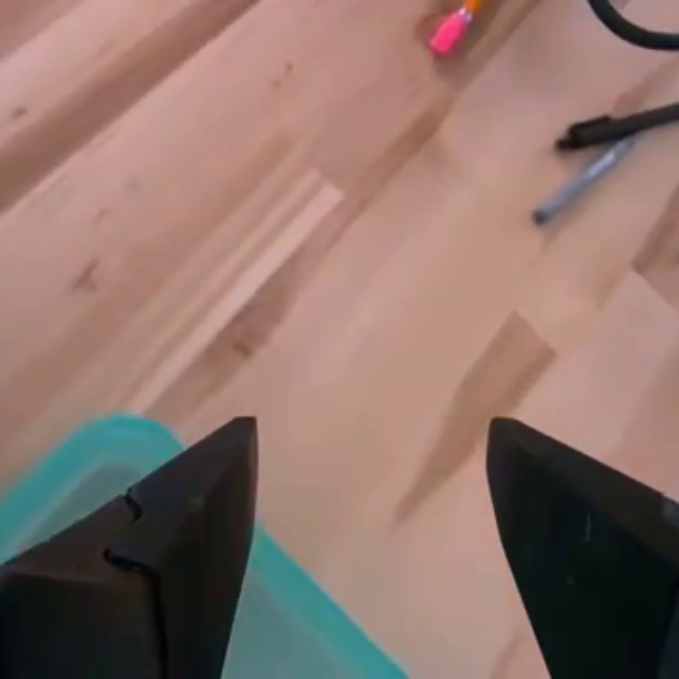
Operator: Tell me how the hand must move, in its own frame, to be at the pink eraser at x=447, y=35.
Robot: 1.9 in to the right, 3.7 in up, 9.4 in forward
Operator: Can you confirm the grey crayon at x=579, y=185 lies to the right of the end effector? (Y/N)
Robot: Y
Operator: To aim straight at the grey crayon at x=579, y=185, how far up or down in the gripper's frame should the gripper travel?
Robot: 0.9 in up
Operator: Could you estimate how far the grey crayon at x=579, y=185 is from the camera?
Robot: 12.4 in
